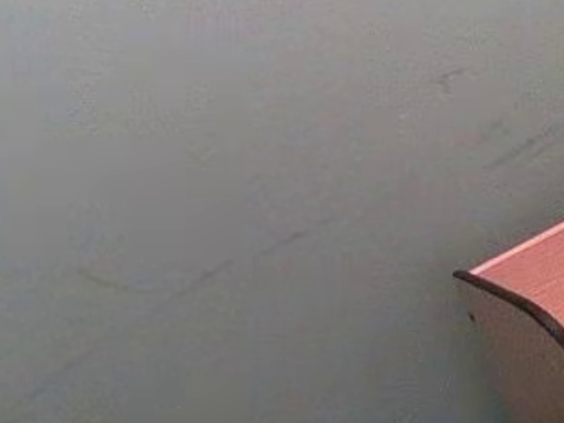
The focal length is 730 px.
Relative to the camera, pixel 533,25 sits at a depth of 0.399 m.
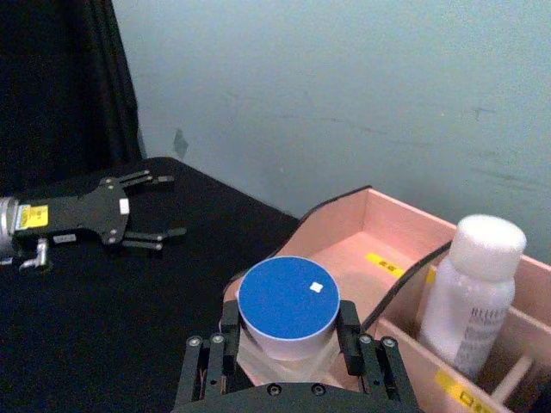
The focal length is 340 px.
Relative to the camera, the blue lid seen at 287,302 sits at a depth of 0.151 m.
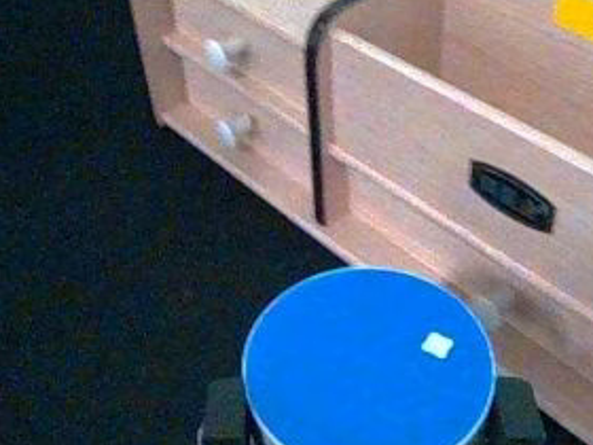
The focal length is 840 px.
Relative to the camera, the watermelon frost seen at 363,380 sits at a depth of 0.155 m.
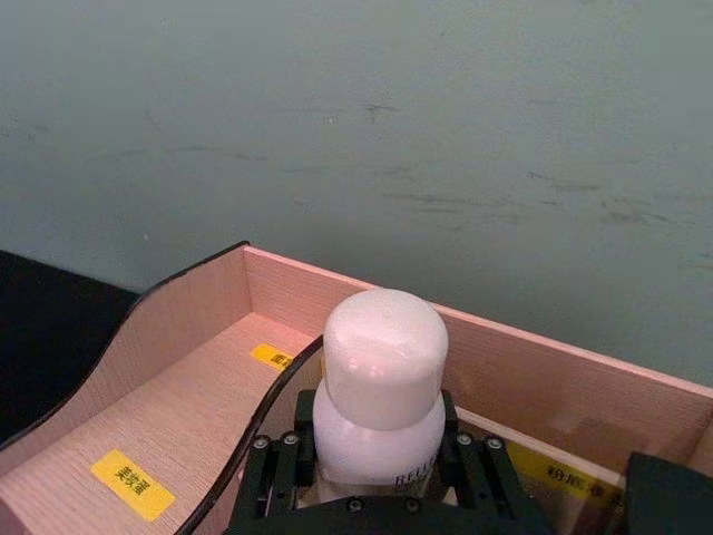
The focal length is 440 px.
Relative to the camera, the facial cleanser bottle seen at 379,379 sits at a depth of 0.112 m.
